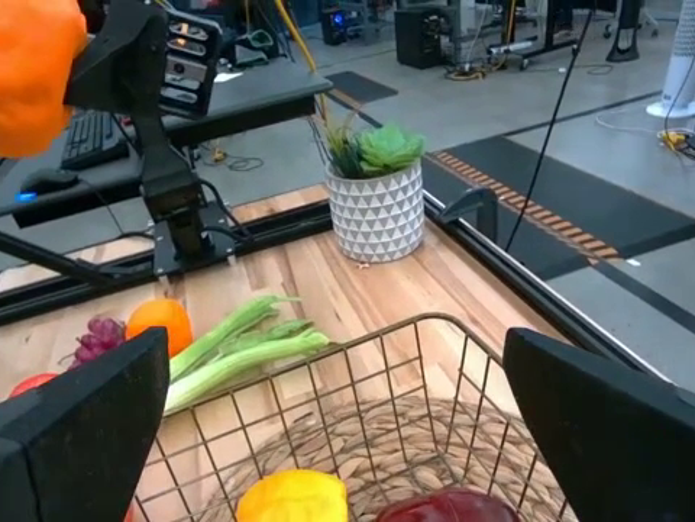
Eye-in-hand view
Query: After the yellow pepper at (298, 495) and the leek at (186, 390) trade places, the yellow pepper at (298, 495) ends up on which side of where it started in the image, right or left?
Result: Left
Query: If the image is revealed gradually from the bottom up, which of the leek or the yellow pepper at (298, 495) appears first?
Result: The yellow pepper
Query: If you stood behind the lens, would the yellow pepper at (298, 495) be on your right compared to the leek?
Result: Yes
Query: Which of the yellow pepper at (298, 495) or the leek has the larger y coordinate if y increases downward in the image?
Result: The yellow pepper
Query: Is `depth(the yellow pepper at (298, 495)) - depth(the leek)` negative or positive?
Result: Negative
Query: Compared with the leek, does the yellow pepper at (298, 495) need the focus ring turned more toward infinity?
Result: No
